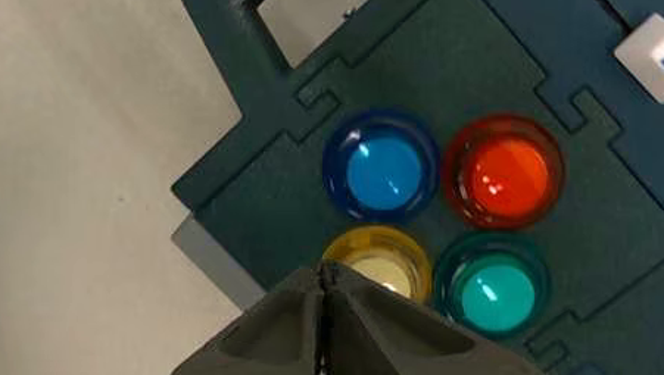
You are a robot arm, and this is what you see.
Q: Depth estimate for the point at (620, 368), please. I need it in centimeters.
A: 19.6 cm
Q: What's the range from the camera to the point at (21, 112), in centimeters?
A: 26.5 cm
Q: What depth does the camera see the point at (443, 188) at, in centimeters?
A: 18.3 cm
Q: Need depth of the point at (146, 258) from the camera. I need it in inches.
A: 11.0 in
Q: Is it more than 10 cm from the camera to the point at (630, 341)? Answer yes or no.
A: Yes
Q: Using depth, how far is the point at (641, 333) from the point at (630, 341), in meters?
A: 0.004 m
